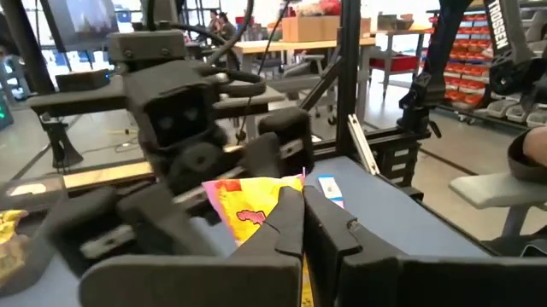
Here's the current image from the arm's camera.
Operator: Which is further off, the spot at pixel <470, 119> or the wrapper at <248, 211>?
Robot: The spot at pixel <470, 119>
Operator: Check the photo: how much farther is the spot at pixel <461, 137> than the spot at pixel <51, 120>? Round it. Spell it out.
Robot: One hundred ninety-seven centimetres
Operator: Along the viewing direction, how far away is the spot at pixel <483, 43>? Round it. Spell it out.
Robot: Three hundred twenty centimetres
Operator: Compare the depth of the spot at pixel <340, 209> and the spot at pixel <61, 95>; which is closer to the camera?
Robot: The spot at pixel <340, 209>
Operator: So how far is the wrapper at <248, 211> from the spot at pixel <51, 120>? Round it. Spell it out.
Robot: Ninety-nine centimetres
